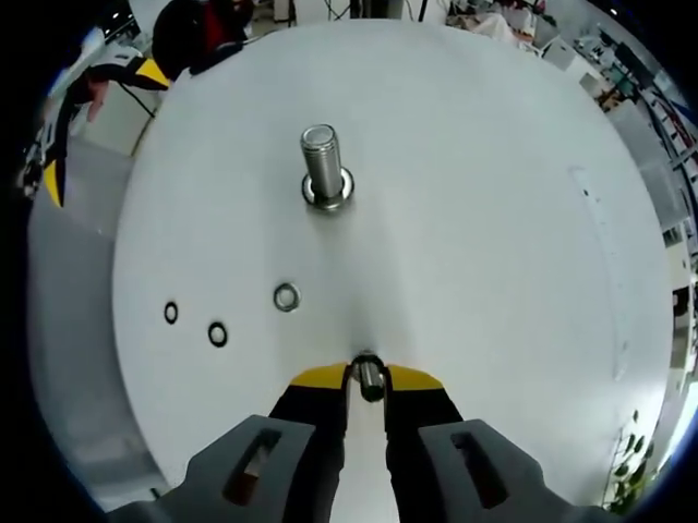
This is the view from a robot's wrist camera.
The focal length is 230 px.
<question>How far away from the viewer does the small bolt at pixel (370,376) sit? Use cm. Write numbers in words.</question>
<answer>Eleven centimetres</answer>
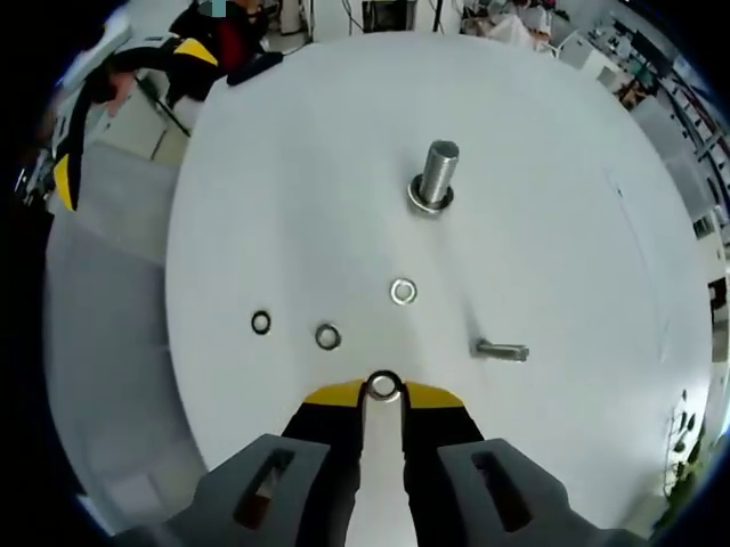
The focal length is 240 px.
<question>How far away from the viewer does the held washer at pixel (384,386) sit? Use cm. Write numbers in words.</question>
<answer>Twelve centimetres</answer>
